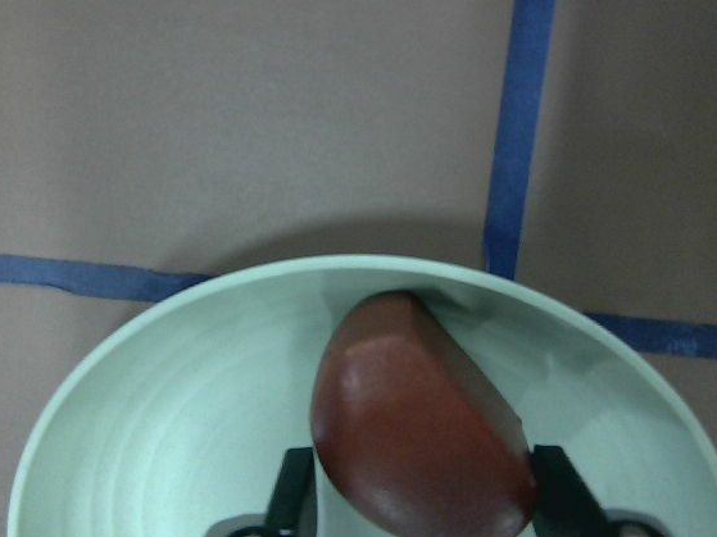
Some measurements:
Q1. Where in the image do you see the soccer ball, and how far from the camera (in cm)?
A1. I can't spot any soccer ball.

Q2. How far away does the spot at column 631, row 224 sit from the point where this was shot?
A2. Approx. 15.4 cm

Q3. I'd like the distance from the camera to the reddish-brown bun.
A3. Approx. 12.8 cm

